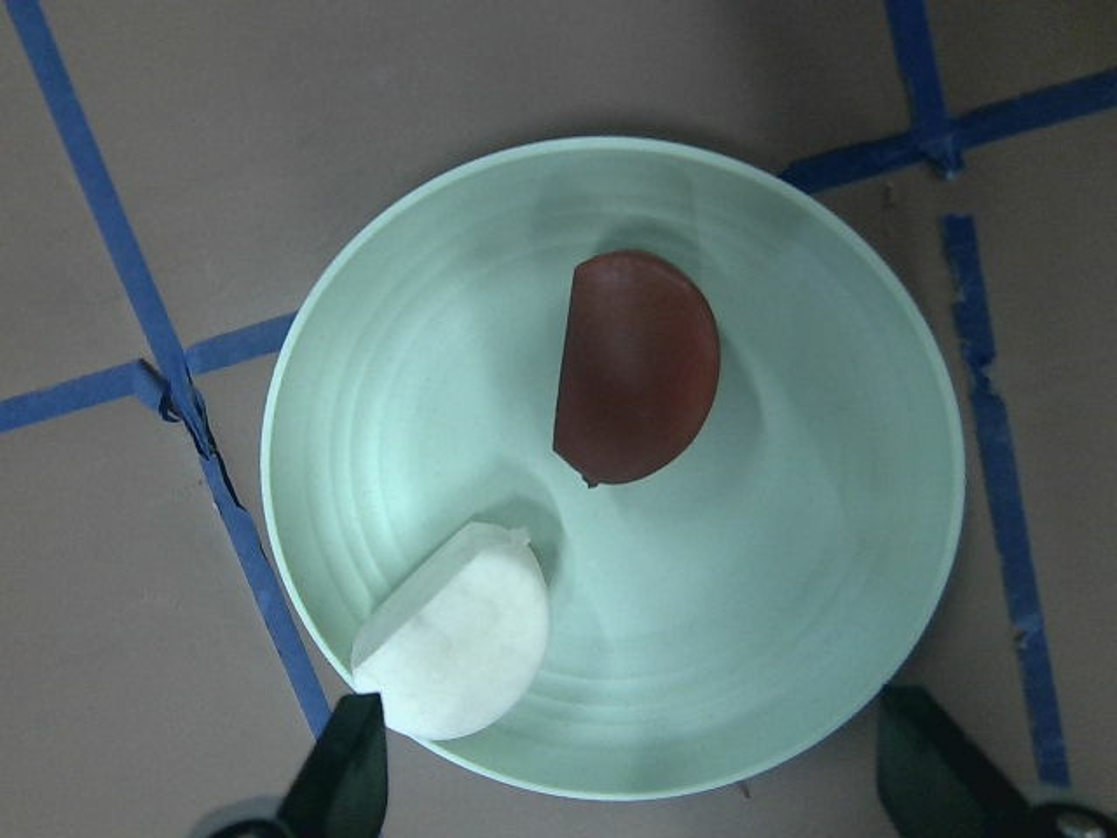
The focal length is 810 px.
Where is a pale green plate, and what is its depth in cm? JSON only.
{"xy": [742, 592], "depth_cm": 25.8}
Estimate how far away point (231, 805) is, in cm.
30.2
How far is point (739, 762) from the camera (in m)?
0.254
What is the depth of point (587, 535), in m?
0.259
